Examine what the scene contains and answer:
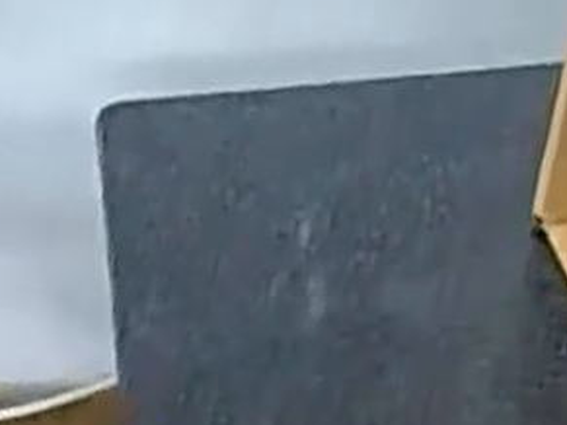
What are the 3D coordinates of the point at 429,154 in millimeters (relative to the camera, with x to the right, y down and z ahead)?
(47, -19, 464)

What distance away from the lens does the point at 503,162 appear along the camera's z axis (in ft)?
1.523

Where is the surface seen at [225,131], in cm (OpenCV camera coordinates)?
(-1.9, -2.7, 47.5)

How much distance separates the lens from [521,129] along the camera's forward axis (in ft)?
1.544

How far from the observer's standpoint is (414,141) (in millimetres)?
467

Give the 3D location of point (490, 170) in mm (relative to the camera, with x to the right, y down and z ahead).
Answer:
(67, -14, 462)

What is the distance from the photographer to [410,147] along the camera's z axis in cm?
46.6

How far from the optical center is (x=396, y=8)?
104.0 cm

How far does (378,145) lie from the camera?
1.532ft

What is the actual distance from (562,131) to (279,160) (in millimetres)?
94

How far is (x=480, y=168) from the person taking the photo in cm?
46.1

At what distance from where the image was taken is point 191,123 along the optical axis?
47.9 centimetres

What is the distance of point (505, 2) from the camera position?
1.067 meters

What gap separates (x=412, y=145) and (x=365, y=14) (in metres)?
0.555
